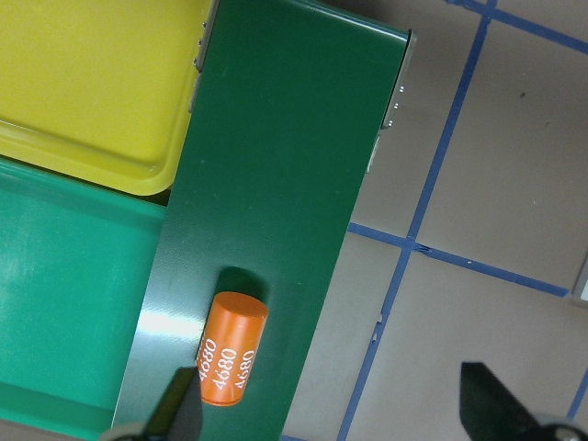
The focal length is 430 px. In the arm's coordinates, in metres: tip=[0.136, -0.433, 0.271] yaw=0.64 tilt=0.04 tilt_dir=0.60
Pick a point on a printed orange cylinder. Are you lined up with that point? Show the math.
Printed orange cylinder: pixel (233, 330)
Going straight down, the gripper lands at: (301, 261)
Offset right in the picture ≈ -0.055 m
Offset up in the picture ≈ -0.047 m
Picture right, in the arm's axes = (cos(yaw), sin(yaw)) = (cos(0.64), sin(0.64)) = (0.802, 0.597)
Picture up, in the arm's axes = (-sin(yaw), cos(yaw)) = (-0.597, 0.802)
Move = offset right × picture right + offset up × picture up = -0.055 × (0.802, 0.597) + (-0.047) × (-0.597, 0.802) = (-0.016, -0.071) m
Goal = tip + move = (0.136, -0.433) + (-0.016, -0.071) = (0.120, -0.504) m
Length of the move = √((-0.016)² + (-0.071)²) = 0.073 m
Lined up (within 0.02 m)? 0.073 ≥ 0.02, so no
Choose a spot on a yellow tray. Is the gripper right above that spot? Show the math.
Yellow tray: pixel (98, 73)
Going straight down, the gripper lands at: (301, 261)
Offset right in the picture ≈ -0.181 m
Offset up in the picture ≈ 0.170 m
Picture right, in the arm's axes = (cos(yaw), sin(yaw)) = (cos(0.64), sin(0.64)) = (0.802, 0.597)
Picture up, in the arm's axes = (-sin(yaw), cos(yaw)) = (-0.597, 0.802)
Move = offset right × picture right + offset up × picture up = -0.181 × (0.802, 0.597) + 0.170 × (-0.597, 0.802) = (-0.247, 0.028) m
Goal = tip + move = (0.136, -0.433) + (-0.247, 0.028) = (-0.111, -0.405) m
Length of the move = √((-0.247)² + 0.028²) = 0.249 m
Lined up (within 0.02 m)? 0.249 ≥ 0.02, so no
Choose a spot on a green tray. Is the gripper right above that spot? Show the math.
Green tray: pixel (78, 243)
Going straight down, the gripper lands at: (301, 261)
Offset right in the picture ≈ -0.215 m
Offset up in the picture ≈ 0.011 m
Picture right, in the arm's axes = (cos(yaw), sin(yaw)) = (cos(0.64), sin(0.64)) = (0.802, 0.597)
Picture up, in the arm's axes = (-sin(yaw), cos(yaw)) = (-0.597, 0.802)
Move = offset right × picture right + offset up × picture up = -0.215 × (0.802, 0.597) + 0.011 × (-0.597, 0.802) = (-0.179, -0.120) m
Goal = tip + move = (0.136, -0.433) + (-0.179, -0.120) = (-0.043, -0.553) m
Length of the move = √((-0.179)² + (-0.120)²) = 0.216 m
Lined up (within 0.02 m)? 0.216 ≥ 0.02, so no
